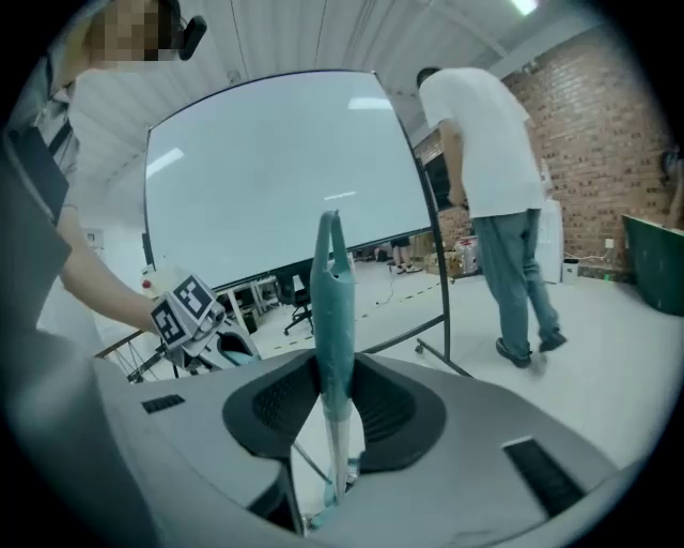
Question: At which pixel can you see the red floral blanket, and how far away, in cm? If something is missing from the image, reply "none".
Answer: none

